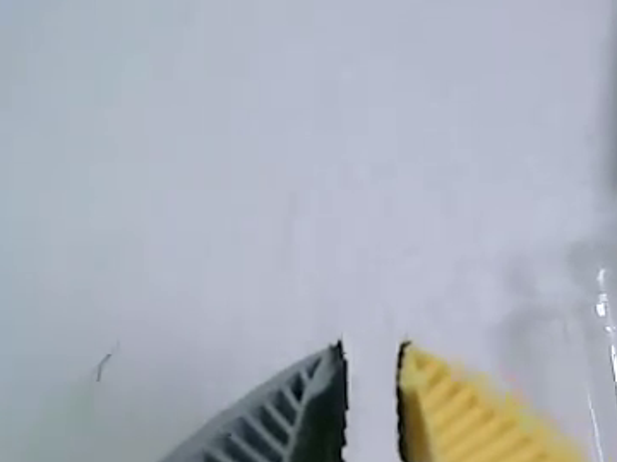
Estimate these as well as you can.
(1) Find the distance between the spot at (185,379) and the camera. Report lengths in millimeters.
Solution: 271 mm
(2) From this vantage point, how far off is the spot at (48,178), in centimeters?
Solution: 34.3 cm
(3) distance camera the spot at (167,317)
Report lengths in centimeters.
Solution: 28.7 cm
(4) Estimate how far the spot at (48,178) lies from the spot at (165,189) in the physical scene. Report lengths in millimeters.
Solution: 56 mm
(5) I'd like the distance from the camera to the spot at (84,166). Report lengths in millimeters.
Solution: 341 mm
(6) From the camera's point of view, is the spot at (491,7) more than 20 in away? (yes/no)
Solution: no
